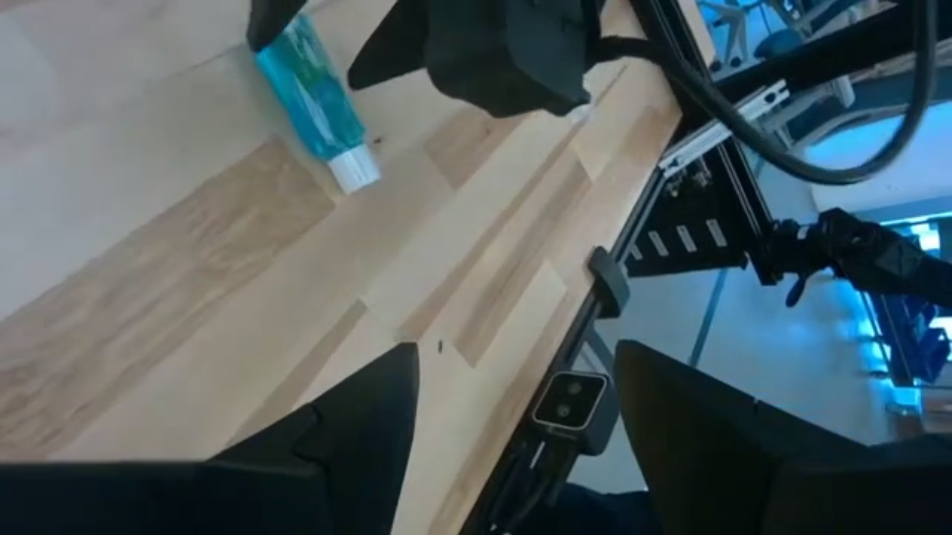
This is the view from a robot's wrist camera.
finger-to-white cap seen at [354, 170] gap	17.4 cm
finger-to-small blue bottle seen at [292, 58] gap	20.2 cm
